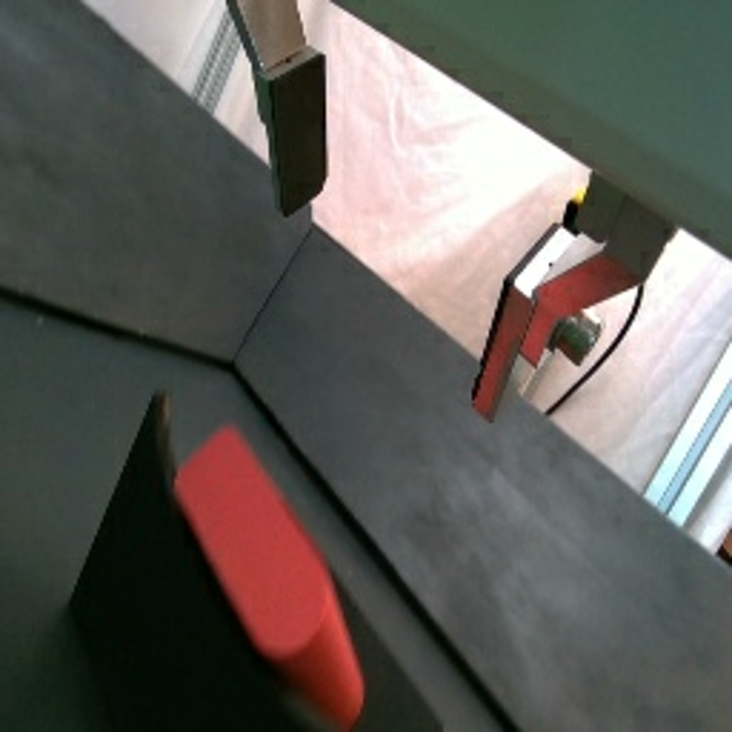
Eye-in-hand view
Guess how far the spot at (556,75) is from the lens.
65 mm or so.
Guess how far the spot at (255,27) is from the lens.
128 mm or so.
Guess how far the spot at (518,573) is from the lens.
345 mm or so.
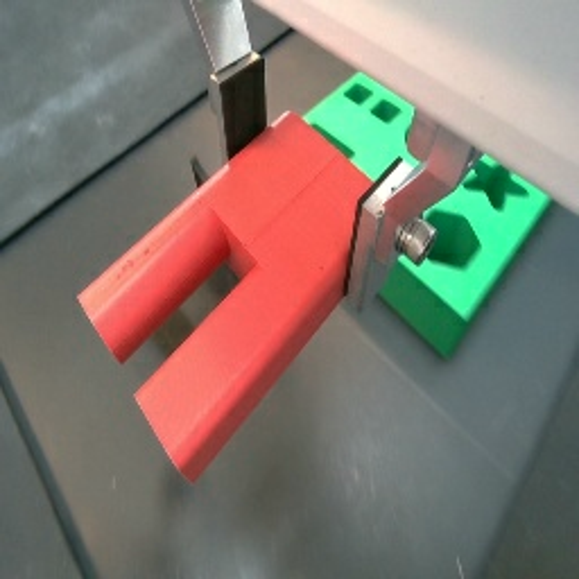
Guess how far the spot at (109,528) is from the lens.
263 mm or so.
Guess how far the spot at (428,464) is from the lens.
267 mm or so.
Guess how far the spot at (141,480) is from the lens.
278 mm or so.
